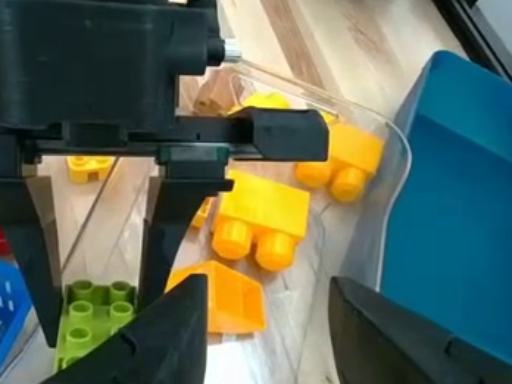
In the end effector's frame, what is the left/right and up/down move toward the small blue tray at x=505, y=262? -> right by 23.4 cm and down by 12.9 cm
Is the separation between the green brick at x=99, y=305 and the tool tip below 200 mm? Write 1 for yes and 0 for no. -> 1
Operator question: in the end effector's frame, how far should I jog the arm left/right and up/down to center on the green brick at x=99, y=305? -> left by 6.5 cm and down by 5.2 cm
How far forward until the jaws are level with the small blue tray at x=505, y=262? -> 28.0 cm
